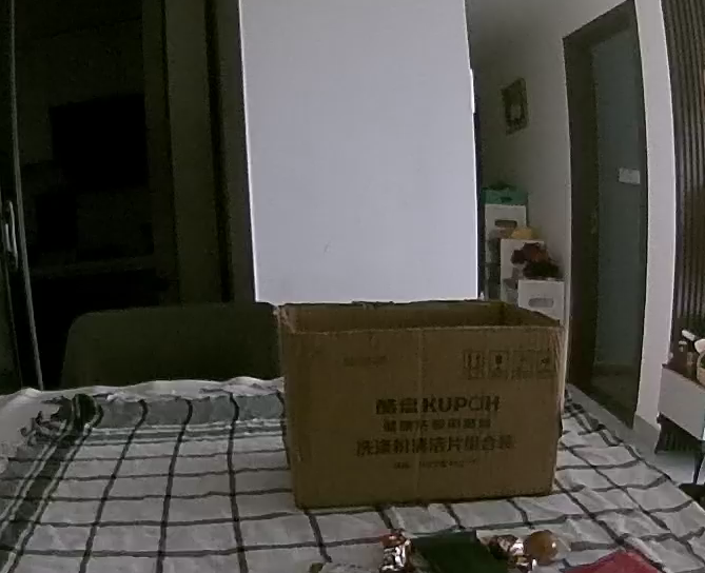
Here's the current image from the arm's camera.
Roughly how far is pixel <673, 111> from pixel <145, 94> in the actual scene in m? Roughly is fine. Estimated: 2.0 m.
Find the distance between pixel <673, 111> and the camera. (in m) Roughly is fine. It's about 2.4 m away.
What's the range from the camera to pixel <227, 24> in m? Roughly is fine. About 1.6 m from the camera.
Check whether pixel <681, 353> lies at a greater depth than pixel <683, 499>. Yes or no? yes
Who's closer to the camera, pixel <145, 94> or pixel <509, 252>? Pixel <145, 94> is nearer.
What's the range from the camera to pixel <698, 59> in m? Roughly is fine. The camera is 2.4 m from pixel <698, 59>.
